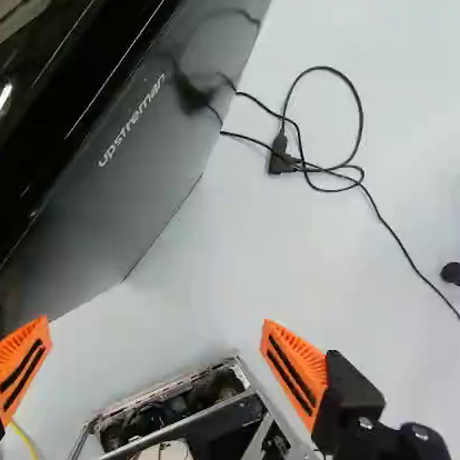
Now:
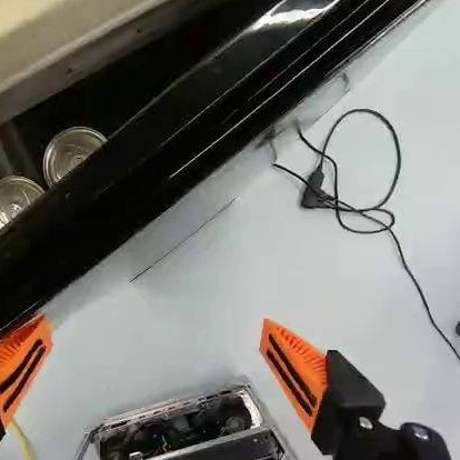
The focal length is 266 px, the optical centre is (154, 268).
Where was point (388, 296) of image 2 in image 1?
[367, 251]
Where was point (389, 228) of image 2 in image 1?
[360, 183]
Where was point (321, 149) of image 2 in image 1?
[281, 113]
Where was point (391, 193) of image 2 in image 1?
[357, 148]
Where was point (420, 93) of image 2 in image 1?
[374, 44]
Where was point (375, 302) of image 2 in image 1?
[355, 259]
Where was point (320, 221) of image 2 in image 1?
[290, 186]
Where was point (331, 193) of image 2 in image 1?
[297, 156]
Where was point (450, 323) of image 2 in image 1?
[435, 270]
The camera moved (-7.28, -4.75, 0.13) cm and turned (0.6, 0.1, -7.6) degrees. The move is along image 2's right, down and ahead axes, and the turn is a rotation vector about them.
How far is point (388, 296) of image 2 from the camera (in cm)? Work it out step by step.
Same point in image 1: (367, 251)
Lens distortion: small
Corrected for the turn = (367, 251) rotated by (-0.6, -0.1, 7.6) degrees = (366, 282)
Disparity in x = 366 − 388 = -22 px
Pixels from centre = 366 − 154 = 212 px
Depth = (focal length × move right − pixels from centre × move ahead) / disparity = (266 × (-7.28) − 212 × 0.13) / (-22) = (-1936.48 − 27.56) / (-22) = -1964.04 / (-22) = 89.3 cm
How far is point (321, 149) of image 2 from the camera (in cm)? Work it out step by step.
Same point in image 1: (281, 113)
Lens distortion: small
Corrected for the turn = (281, 113) rotated by (-0.6, -0.1, 7.6) degrees = (299, 135)
Disparity in x = 299 − 321 = -22 px
Pixels from centre = 299 − 154 = 145 px
Depth = (focal length × move right − pixels from centre × move ahead) / disparity = (266 × (-7.28) − 145 × 0.13) / (-22) = (-1936.48 − 18.85) / (-22) = -1955.33 / (-22) = 88.9 cm
